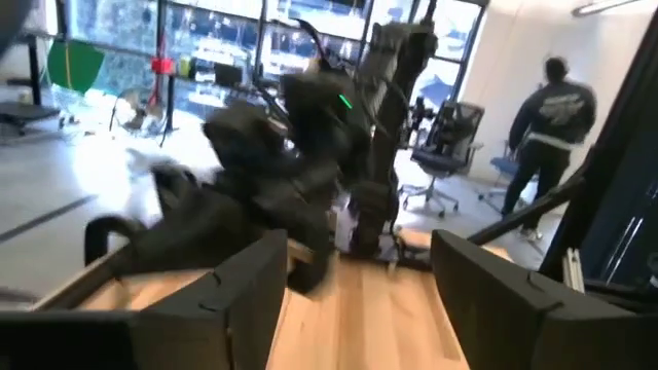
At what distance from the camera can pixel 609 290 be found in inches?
26.16

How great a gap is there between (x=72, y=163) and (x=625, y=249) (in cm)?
426.3

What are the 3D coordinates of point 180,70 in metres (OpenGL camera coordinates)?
(-1.689, 1.321, -3.709)

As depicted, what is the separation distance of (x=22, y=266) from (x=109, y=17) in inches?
132.00

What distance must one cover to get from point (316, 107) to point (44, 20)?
15.322 feet

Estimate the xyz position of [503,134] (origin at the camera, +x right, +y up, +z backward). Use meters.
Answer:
(1.953, 0.613, -3.758)

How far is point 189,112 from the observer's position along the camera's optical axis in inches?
154.35

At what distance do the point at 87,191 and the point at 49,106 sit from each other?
1.862 meters

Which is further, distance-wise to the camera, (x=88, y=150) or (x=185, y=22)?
(x=185, y=22)

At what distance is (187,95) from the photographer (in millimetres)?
3863

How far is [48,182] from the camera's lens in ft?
7.955

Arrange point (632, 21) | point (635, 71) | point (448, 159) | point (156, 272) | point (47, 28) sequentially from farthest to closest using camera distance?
point (47, 28) > point (632, 21) > point (448, 159) > point (635, 71) > point (156, 272)

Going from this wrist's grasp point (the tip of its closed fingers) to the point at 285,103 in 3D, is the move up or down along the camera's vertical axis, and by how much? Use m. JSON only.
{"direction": "up", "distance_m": 0.090}

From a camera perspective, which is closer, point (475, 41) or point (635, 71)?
point (635, 71)

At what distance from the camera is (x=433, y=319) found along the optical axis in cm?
51.2

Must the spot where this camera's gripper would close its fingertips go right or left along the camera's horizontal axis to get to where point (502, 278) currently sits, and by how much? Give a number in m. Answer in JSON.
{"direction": "right", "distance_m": 0.027}

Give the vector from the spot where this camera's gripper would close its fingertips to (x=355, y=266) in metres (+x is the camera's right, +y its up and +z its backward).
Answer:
(0.034, -0.126, -0.505)

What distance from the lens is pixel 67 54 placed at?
11.840ft

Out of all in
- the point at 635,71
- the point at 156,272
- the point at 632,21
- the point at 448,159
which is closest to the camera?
the point at 156,272

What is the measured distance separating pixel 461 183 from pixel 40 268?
12.913 ft

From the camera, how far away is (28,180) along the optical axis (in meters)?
2.396

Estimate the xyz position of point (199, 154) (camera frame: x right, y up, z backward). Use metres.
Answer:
(-1.448, 0.370, -3.667)

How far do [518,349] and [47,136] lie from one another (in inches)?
173.08

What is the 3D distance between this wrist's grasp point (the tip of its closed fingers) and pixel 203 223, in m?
0.142

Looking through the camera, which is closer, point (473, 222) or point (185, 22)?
point (473, 222)

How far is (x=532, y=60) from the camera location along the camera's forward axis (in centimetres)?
354.8

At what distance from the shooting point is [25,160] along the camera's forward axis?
2695 millimetres
